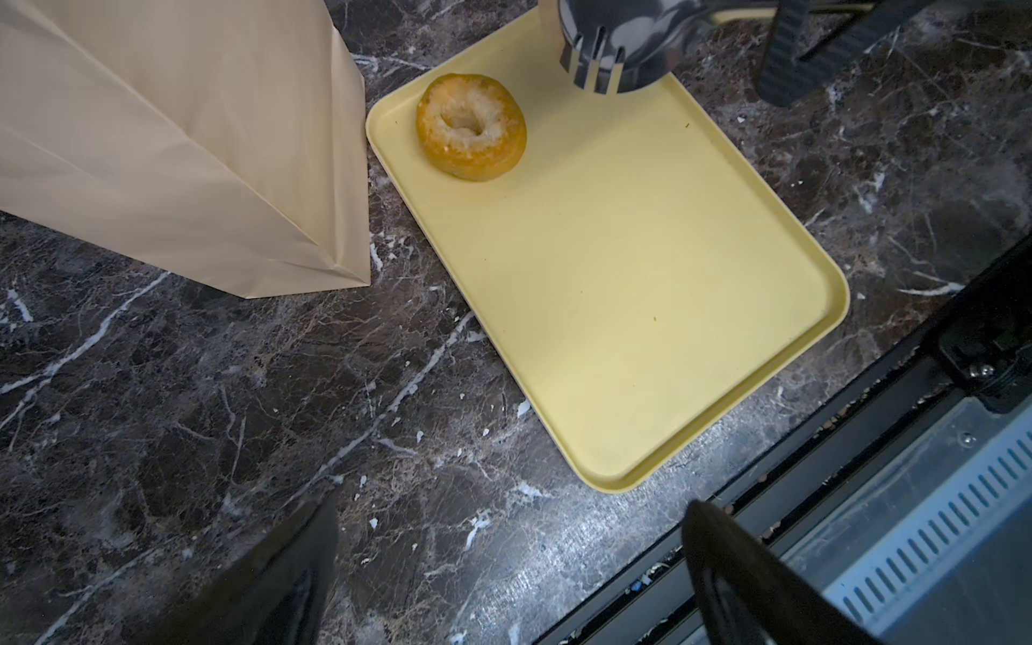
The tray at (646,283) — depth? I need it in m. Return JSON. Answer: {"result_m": 0.315}
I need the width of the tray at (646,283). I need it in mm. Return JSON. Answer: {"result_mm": 274}
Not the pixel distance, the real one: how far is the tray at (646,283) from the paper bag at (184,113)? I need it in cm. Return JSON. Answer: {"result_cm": 30.7}
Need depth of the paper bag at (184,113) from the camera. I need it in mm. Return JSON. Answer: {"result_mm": 145}
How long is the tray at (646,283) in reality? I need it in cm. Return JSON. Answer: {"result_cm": 39.2}
